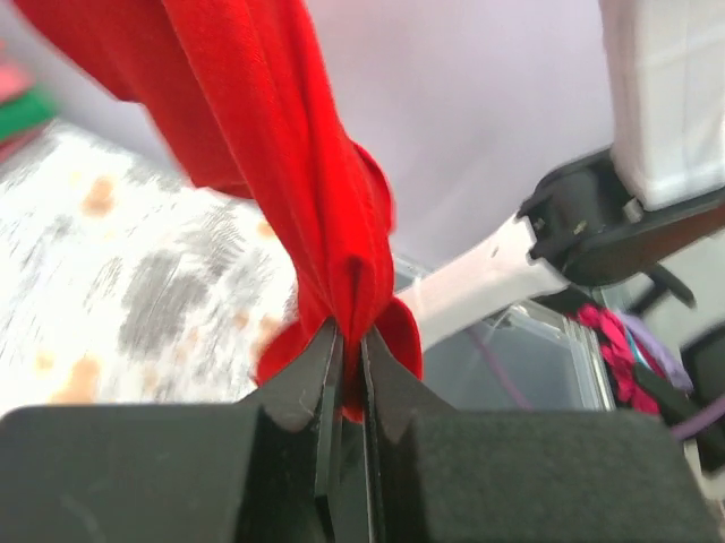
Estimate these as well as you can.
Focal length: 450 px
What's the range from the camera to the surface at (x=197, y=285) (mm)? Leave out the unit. 591
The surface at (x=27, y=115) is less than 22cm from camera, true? No.
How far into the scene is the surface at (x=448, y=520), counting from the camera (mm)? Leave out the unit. 36
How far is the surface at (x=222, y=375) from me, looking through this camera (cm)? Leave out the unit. 53.4
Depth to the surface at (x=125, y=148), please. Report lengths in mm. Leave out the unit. 676
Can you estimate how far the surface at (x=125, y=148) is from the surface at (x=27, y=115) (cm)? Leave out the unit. 14.3
